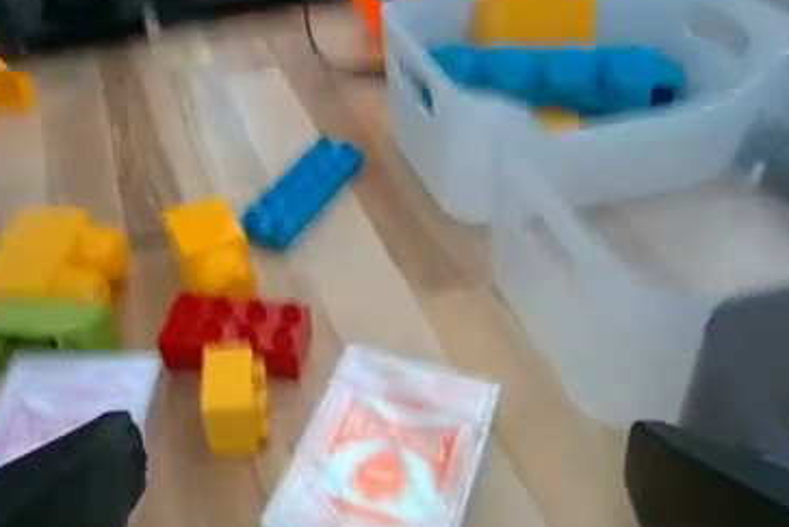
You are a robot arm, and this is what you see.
<question>vertically in the picture, does the card go down or up to reach the small yellow block at (235, 402)?</question>
<answer>up</answer>
<question>Toward the card: must the small yellow block at (235, 402) shift left or right in the frame?</question>
<answer>right</answer>
<question>Is the gripper's fingertip position short of the small yellow block at (235, 402) after moving 36 centimeters forward? True or false?</question>
<answer>false</answer>
